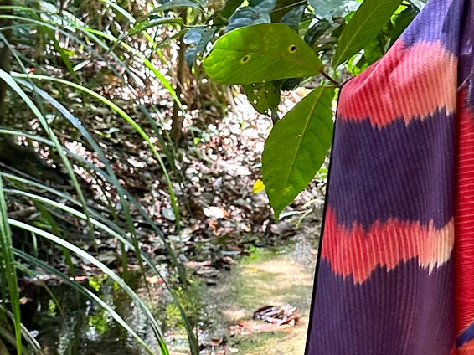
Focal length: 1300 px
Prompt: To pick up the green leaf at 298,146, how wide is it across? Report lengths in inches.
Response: 2.6in

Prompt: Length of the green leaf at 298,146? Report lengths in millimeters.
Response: 146mm

